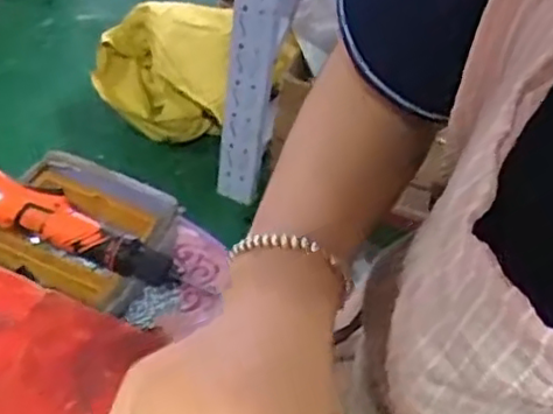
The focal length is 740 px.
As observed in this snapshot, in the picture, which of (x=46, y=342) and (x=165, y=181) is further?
(x=165, y=181)

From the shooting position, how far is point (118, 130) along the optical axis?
1754 millimetres

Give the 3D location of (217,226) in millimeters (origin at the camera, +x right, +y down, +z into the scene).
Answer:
(-129, 43, 1621)

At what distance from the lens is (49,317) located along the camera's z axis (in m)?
0.377

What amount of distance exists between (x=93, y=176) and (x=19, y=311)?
0.454 metres

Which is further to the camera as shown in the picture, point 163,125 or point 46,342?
point 163,125

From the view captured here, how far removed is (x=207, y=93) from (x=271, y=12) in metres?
0.390

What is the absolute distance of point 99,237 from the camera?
0.723 m

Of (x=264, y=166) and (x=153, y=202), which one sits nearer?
(x=153, y=202)

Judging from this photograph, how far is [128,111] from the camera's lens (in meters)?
1.671

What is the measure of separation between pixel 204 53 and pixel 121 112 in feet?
0.757

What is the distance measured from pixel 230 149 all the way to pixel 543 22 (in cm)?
126.4

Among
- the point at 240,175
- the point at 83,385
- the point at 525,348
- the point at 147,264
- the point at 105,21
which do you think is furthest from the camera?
the point at 105,21

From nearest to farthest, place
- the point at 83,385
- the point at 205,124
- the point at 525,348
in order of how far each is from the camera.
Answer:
1. the point at 525,348
2. the point at 83,385
3. the point at 205,124

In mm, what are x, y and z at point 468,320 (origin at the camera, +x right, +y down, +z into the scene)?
(54, 32, 210)

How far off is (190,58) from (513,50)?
1.435 meters

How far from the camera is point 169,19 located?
1.662 metres

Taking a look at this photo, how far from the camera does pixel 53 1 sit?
2.129 meters

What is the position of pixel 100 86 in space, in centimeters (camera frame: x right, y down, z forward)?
(-39.5, -27.0, 166.5)

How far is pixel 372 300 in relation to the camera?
1.258ft

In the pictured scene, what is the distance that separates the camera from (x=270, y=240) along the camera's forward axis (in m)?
0.333

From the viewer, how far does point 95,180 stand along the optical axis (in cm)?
81.7

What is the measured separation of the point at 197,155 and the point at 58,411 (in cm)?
135.4
